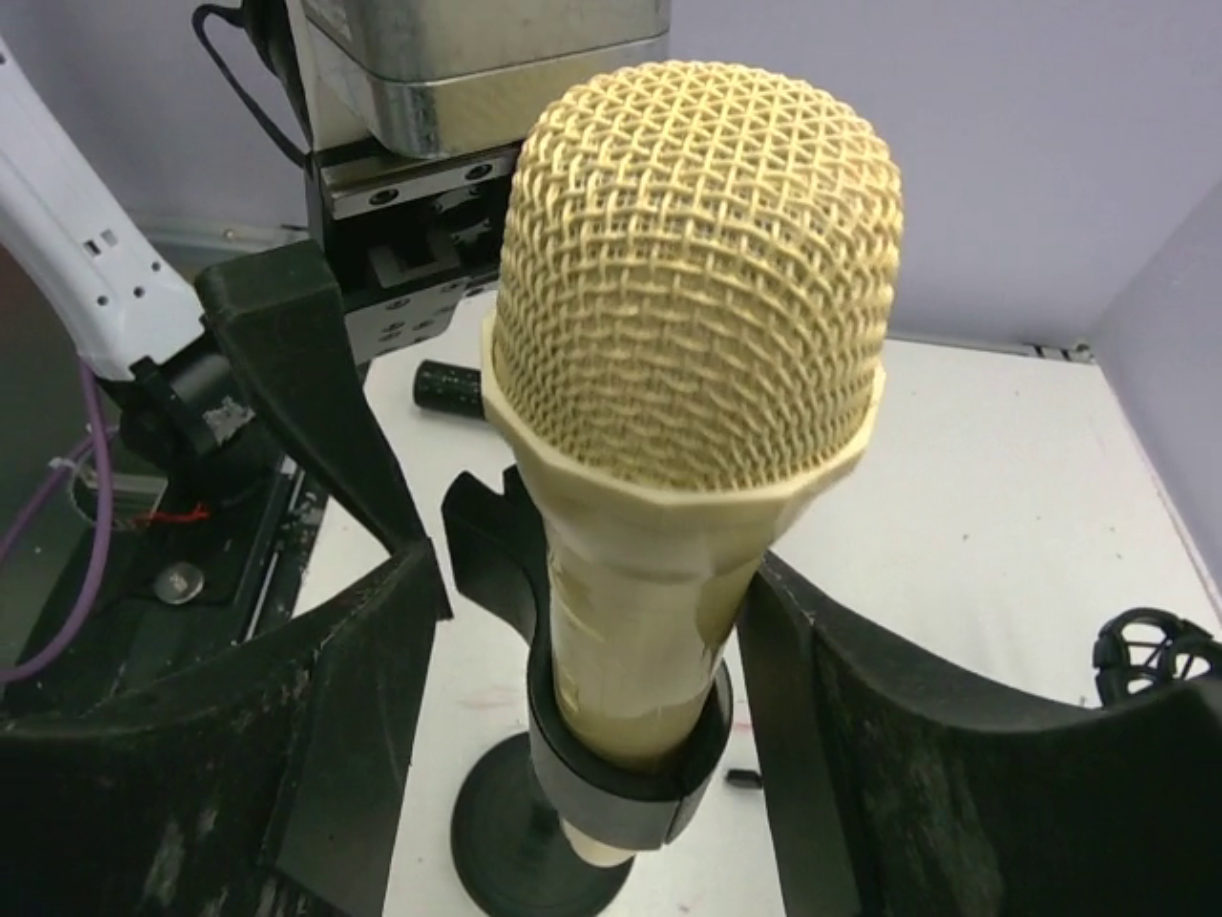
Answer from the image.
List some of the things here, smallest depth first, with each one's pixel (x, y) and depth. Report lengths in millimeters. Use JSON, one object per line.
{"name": "small black object", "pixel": [1127, 667], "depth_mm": 342}
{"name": "small black object", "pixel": [512, 854], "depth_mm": 424}
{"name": "small black object", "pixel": [743, 778], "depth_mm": 465}
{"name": "small black object", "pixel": [447, 388], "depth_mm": 594}

